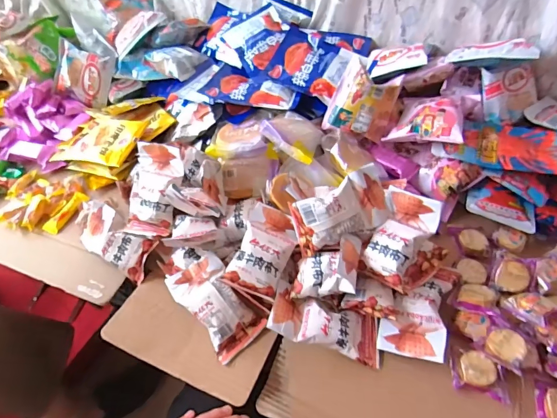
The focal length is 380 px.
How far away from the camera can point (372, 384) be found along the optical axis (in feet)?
1.504

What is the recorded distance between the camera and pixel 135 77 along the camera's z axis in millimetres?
781

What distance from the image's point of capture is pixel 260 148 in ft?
1.961

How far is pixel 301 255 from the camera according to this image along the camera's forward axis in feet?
1.686

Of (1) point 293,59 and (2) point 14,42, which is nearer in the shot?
(1) point 293,59

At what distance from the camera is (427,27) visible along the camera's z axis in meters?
0.668

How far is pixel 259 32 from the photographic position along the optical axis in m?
0.713

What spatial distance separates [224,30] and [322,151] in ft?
1.180

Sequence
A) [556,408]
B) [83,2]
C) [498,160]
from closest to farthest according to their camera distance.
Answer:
1. [556,408]
2. [498,160]
3. [83,2]

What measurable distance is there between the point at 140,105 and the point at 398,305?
0.579 metres

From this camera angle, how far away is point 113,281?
57.5cm

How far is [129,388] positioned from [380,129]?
0.797 meters

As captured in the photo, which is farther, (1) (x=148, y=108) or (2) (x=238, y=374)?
(1) (x=148, y=108)

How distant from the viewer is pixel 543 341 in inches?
17.23

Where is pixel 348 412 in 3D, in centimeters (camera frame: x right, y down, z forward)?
(8.3, 24.1, 44.6)

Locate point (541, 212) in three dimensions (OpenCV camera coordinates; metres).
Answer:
(0.398, 0.006, 0.569)

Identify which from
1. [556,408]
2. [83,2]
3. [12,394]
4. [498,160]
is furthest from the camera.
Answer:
[83,2]

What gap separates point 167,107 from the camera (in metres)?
0.725

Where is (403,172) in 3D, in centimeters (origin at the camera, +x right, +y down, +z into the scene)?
(20.1, -5.9, 60.8)

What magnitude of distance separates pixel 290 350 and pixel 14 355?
45.7cm

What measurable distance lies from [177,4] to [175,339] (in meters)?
0.727

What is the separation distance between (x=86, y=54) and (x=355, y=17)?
53.9cm
